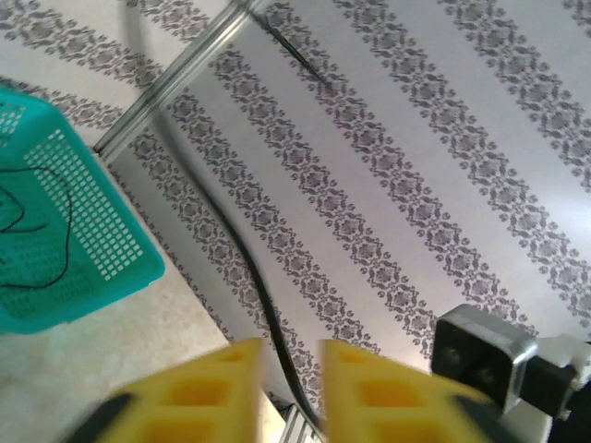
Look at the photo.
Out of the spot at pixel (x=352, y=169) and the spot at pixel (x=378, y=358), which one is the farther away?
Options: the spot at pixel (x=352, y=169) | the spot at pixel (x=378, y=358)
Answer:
the spot at pixel (x=352, y=169)
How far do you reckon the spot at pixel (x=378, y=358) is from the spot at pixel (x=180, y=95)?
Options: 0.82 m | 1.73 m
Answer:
0.82 m
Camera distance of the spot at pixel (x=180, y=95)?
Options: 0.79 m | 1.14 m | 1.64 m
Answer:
0.79 m
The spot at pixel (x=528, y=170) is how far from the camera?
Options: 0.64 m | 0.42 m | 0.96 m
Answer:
0.64 m
